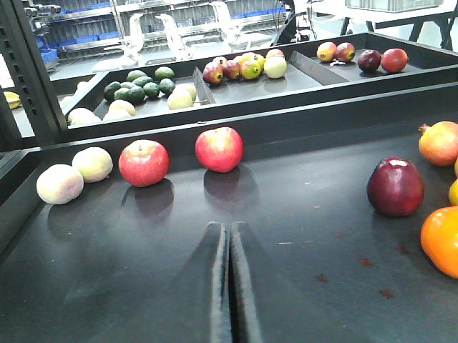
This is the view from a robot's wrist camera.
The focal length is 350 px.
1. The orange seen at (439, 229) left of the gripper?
nope
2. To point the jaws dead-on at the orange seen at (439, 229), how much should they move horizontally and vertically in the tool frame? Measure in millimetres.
Right: 254 millimetres / down: 155 millimetres.
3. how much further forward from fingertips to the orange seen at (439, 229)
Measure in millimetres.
Approximately 258 millimetres.
